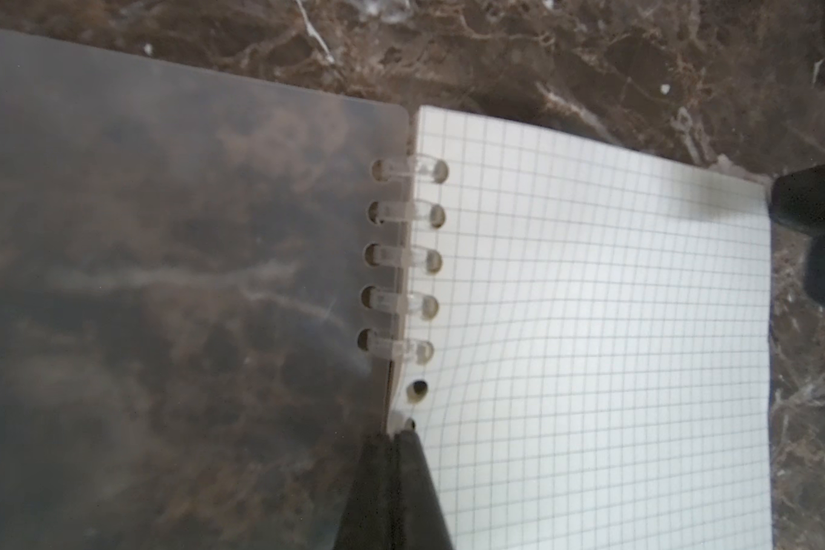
Operator: In order to align with the small white notebook at (588, 416), should the arm translate left or right?
Robot: right
Operator: What's the depth of the small white notebook at (588, 416) in this frame? Use inches. Round it.
Robot: roughly 5 in
